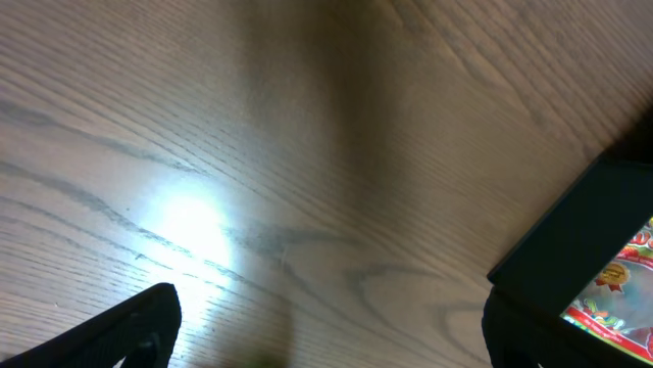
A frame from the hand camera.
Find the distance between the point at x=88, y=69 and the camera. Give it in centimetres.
Maybe 22.9 centimeters.
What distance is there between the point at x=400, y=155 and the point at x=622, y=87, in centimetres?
25.9 centimeters
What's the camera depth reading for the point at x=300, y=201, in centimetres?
28.8 centimeters from the camera.
